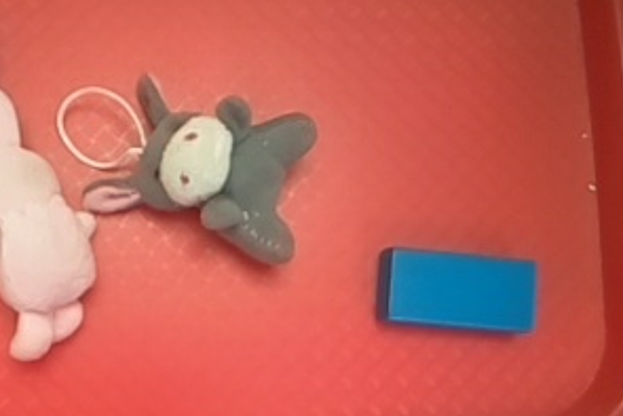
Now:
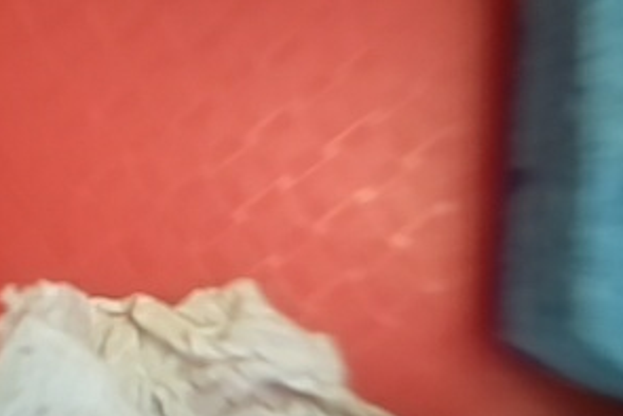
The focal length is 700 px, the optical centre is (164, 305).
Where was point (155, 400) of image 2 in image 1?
out of view
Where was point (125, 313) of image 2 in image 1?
out of view
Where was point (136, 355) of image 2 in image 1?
out of view
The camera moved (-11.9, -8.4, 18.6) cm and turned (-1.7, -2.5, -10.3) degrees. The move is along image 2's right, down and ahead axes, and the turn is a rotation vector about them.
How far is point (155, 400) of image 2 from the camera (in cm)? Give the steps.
Match in image 1: out of view, so can't triangulate
Estimated depth ≈ 10.0 cm
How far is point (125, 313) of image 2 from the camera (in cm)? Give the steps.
Match in image 1: out of view, so can't triangulate
Estimated depth ≈ 10.5 cm
